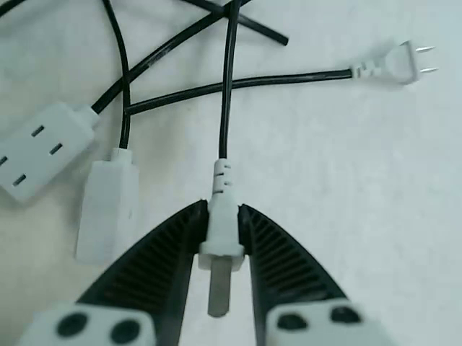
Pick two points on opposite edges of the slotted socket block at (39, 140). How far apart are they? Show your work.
True size ≈ 2.7 cm
Opposite edges: (24, 123), (64, 167)
Size in pixels = √((64 - 24)² + (167 - 123)²) = 59 px
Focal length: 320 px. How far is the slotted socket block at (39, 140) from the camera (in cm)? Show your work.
Distance = focal length · true size / size in pixels = 320 · 2.7 / 59 = 14.6 cm
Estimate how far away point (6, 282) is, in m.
0.17
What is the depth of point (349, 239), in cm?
19.1
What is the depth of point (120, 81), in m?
0.17
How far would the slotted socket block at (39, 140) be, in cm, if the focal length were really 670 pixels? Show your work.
Distance = focal length · true size / size in pixels = 670 · 2.7 / 59 = 30.7 cm
